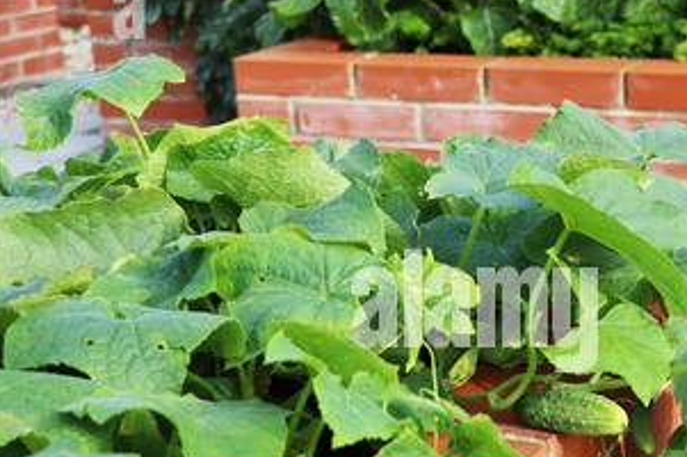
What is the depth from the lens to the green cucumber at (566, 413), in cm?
127.0
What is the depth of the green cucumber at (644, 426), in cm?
141.4
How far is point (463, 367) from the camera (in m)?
1.28
